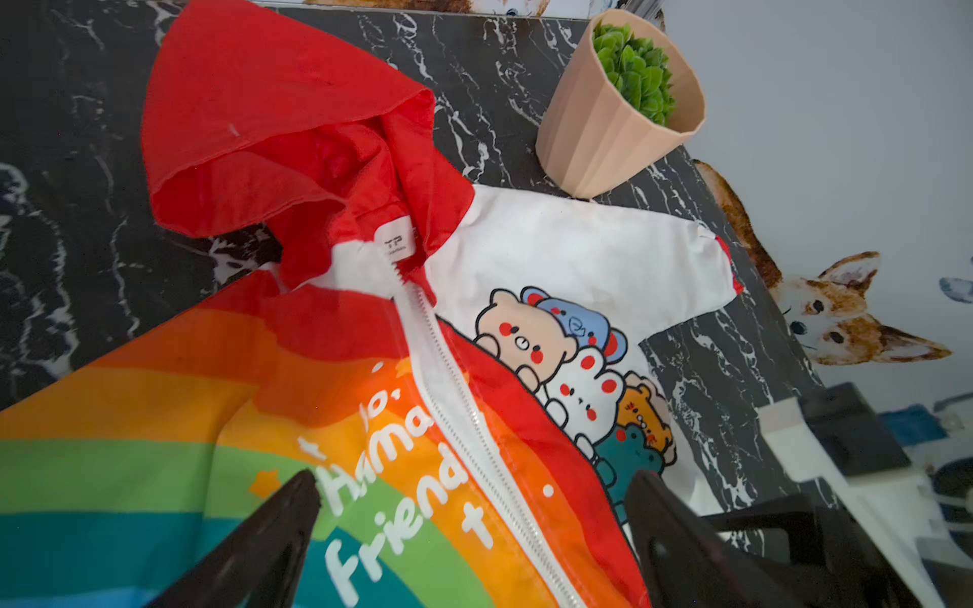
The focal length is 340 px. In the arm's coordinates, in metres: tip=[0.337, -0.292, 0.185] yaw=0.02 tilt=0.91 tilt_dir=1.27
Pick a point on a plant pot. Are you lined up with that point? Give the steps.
Plant pot: at (599, 142)
Where the gripper would land, going straight down: (390, 460)
Offset right in the image ≈ 0.158 m
Offset up in the image ≈ 0.253 m
Image right, in the arm's axes = (cos(yaw), sin(yaw)) = (cos(0.02), sin(0.02)) = (1.000, 0.020)
Image up, in the arm's axes = (-sin(yaw), cos(yaw)) = (-0.020, 1.000)
Move = offset right · image right + offset up · image up = 0.158 · (1.000, 0.020) + 0.253 · (-0.020, 1.000) = (0.153, 0.256) m
Goal = tip + move = (0.337, -0.292) + (0.153, 0.256) = (0.490, -0.036) m
Length of the move = √(0.153² + 0.256²) = 0.298 m
Lined up (within 0.02 m)? 0.298 ≥ 0.02, so no
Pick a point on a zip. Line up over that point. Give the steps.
Zip: at (464, 429)
Where the gripper would land, going straight down: (390, 460)
Offset right in the image ≈ 0.054 m
Offset up in the image ≈ 0.020 m
Image right, in the arm's axes = (cos(yaw), sin(yaw)) = (cos(0.02), sin(0.02)) = (1.000, 0.020)
Image up, in the arm's axes = (-sin(yaw), cos(yaw)) = (-0.020, 1.000)
Move = offset right · image right + offset up · image up = 0.054 · (1.000, 0.020) + 0.020 · (-0.020, 1.000) = (0.054, 0.021) m
Goal = tip + move = (0.337, -0.292) + (0.054, 0.021) = (0.391, -0.271) m
Length of the move = √(0.054² + 0.021²) = 0.058 m
Lined up already (within 0.02 m)? 0.058 ≥ 0.02, so no
